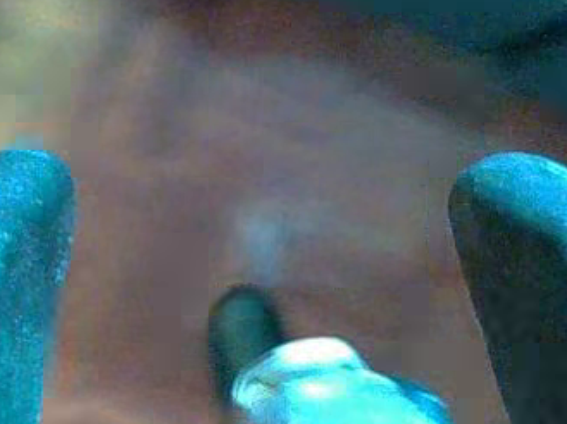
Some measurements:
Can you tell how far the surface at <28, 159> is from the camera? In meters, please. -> About 0.088 meters.
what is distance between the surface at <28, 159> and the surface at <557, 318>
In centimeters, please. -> The distance is about 6.6 centimeters.
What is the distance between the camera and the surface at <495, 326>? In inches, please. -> Looks like 3.7 inches.
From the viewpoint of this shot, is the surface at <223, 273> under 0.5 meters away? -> no
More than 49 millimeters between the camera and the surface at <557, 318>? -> yes
